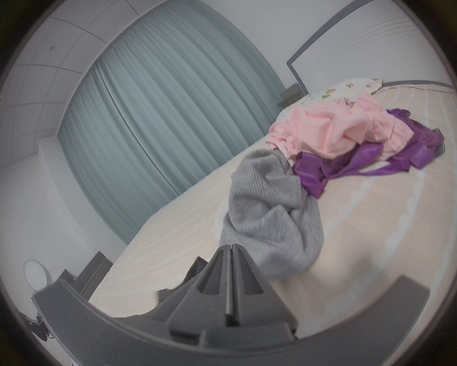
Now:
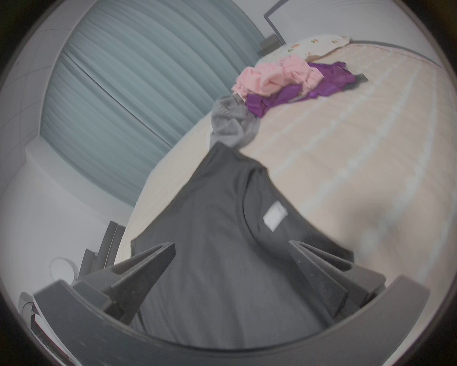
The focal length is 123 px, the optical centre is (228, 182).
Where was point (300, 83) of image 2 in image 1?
[381, 142]
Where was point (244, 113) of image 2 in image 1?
[300, 194]
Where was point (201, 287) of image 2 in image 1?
out of view
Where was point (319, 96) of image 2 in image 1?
[411, 167]
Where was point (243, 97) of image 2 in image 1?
[291, 158]
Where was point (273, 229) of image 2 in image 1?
out of view
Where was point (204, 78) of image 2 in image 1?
[223, 127]
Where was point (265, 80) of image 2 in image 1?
[342, 130]
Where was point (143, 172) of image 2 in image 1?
[144, 212]
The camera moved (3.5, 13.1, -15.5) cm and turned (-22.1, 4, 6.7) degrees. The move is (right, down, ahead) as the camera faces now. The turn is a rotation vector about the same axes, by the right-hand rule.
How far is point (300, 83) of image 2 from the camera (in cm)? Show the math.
Same point in image 1: (381, 142)
Lens distortion: too large to triangulate
Depth ≈ 23.4 cm
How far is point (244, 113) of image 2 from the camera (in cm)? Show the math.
Same point in image 1: (300, 194)
Lens distortion: too large to triangulate
Depth ≈ 29.4 cm
